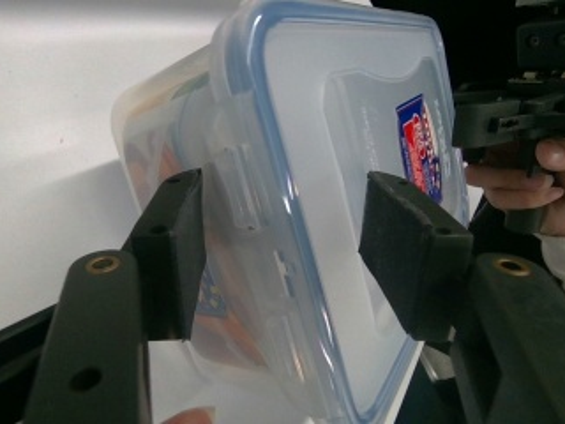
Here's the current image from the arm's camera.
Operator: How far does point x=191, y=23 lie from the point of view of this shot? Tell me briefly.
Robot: 23 centimetres, roughly.
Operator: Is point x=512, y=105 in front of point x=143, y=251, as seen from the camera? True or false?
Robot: false
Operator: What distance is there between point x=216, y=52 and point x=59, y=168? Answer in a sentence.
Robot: I'd say 8 centimetres.
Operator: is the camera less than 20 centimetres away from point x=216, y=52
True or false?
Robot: true
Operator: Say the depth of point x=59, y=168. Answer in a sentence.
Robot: It's about 14 centimetres away.
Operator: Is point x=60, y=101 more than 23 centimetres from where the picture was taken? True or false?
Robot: false
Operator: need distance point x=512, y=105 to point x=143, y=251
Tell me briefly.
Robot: Roughly 24 centimetres.
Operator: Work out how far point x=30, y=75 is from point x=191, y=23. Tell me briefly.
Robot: Estimated: 12 centimetres.
